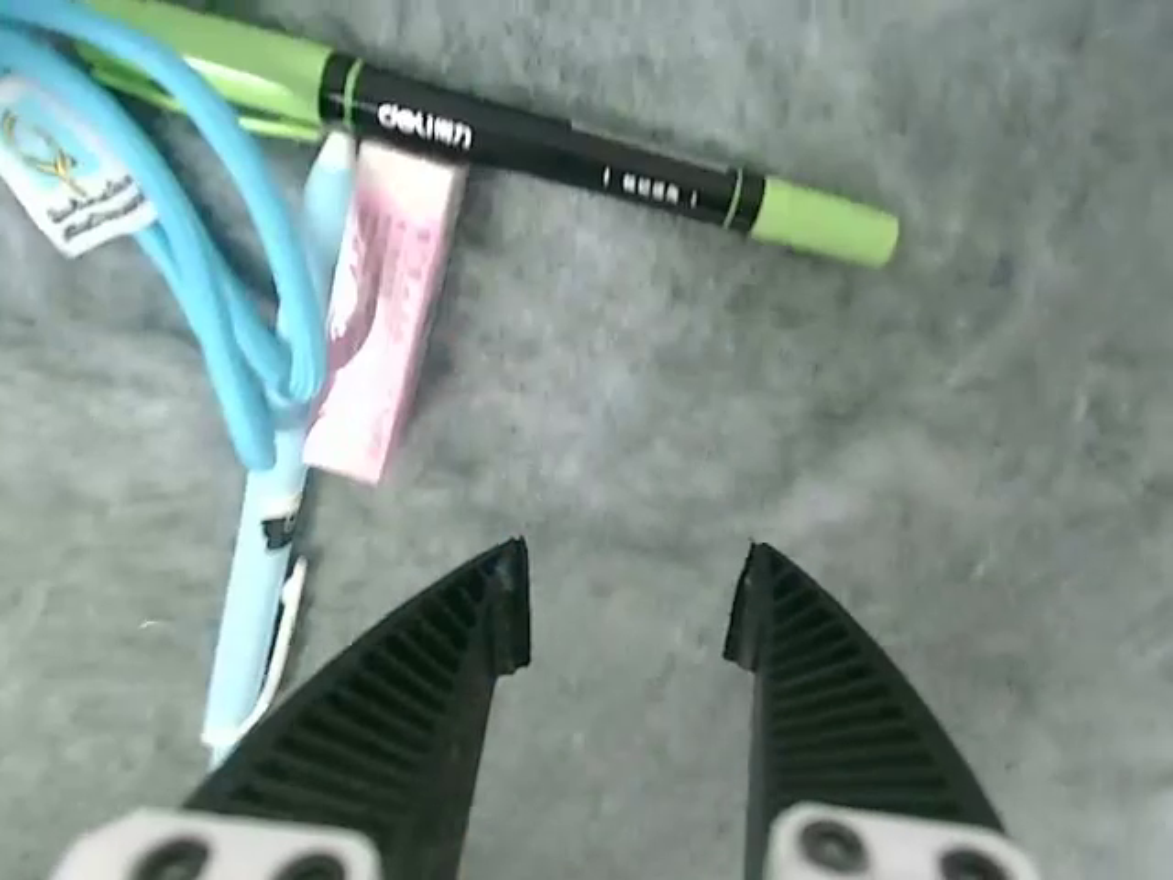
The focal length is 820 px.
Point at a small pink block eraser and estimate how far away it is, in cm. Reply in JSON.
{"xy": [382, 303], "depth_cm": 16.2}
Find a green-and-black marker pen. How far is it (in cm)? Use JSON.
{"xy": [552, 149], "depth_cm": 15.4}
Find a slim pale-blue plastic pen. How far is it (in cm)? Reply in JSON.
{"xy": [259, 587], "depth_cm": 19.1}
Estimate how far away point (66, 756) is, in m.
0.219
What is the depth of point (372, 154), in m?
0.154
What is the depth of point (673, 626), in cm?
19.8
